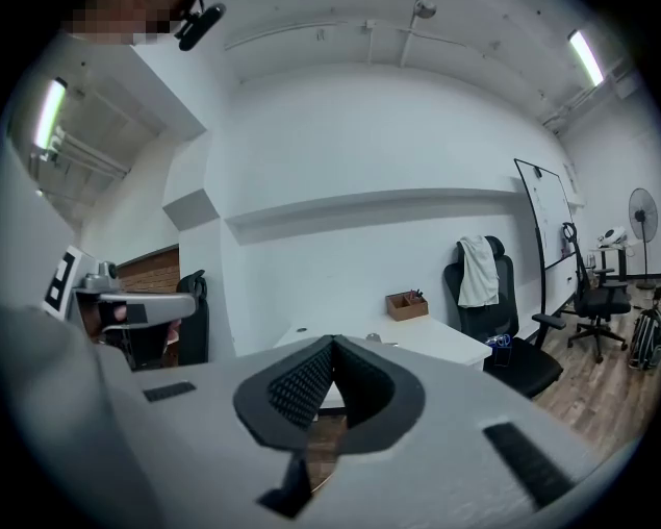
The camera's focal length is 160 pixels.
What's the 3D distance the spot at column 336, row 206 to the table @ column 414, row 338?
88.1 centimeters
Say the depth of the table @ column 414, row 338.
59.0 centimeters
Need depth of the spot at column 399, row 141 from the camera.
84.6 centimeters
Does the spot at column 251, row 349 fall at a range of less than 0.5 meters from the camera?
nope
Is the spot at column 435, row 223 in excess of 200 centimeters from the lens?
nope
